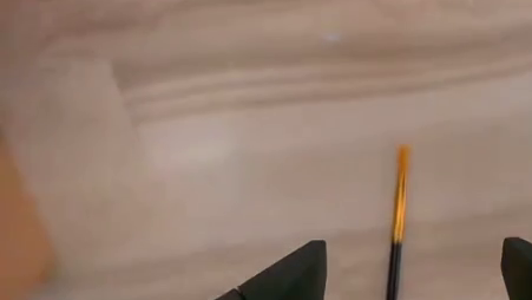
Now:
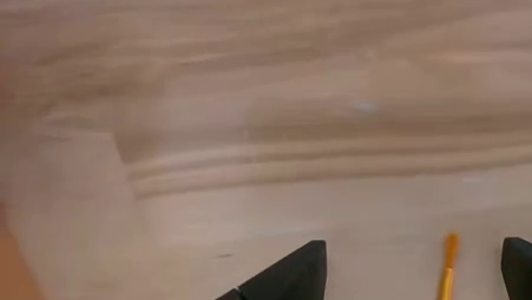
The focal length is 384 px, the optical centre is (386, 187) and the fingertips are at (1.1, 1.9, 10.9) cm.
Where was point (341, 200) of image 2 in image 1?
[313, 120]
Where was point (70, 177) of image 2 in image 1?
[70, 106]
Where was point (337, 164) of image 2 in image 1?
[309, 88]
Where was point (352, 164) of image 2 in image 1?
[321, 88]
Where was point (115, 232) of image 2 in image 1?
[112, 156]
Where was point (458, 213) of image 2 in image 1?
[407, 128]
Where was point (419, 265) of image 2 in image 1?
[378, 174]
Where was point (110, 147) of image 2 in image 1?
[108, 77]
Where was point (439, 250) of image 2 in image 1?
[393, 161]
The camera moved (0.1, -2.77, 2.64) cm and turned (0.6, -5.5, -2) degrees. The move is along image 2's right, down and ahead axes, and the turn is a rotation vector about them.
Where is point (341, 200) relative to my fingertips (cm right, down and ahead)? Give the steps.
Same point in image 1: (313, 120)
Lens distortion: small
Without the rotation = (313, 120) rotated by (-0.6, 5.5, 2) degrees = (353, 123)
Parallax in y = 123 - 200 = -77 px
Pixels from centre = 123 - 187 = -64 px
Depth = (focal length × move down - pixels from centre × move ahead) / parallax = (384 × (-2.77) - (-64) × 2.64) / (-77) = (-1063.68 - (-168.96)) / (-77) = -894.72 / (-77) = 11.6 cm
Right of the camera = (x - centre x) × depth / focal length = (341 - 386) × 11.6 / 384 = -1.4 cm
Down from the camera = (y - centre y) × depth / focal length = (200 - 187) × 11.6 / 384 = 0.4 cm
From the fingertips = (right, down, depth) - fingertips = (-1.4, 0.4, 11.6) - (1.1, 1.9, 10.9) = (-2.5, -1.5, 0.7) cm
Would closing now pinch that exact spot? maybe
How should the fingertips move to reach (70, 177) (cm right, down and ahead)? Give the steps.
Same point in image 1: (70, 106)
Lens distortion: small
Without the rotation = (70, 106) rotated by (-0.6, 5.5, 2) degrees = (131, 106)
Parallax in y = 106 - 177 = -71 px
Pixels from centre = 106 - 187 = -81 px
Depth = (focal length × move down - pixels from centre × move ahead) / parallax = (384 × (-2.77) - (-81) × 2.64) / (-71) = (-1063.68 - (-213.84)) / (-71) = -849.84 / (-71) = 12.0 cm
Right of the camera = (x - centre x) × depth / focal length = (70 - 386) × 12.0 / 384 = -9.9 cm
Down from the camera = (y - centre y) × depth / focal length = (177 - 187) × 12.0 / 384 = -0.3 cm
From the fingertips = (right, down, depth) - fingertips = (-9.9, -0.3, 12.0) - (1.1, 1.9, 10.9) = (-11.0, -2.2, 1.1) cm
Would closing now pinch that exact spot? no
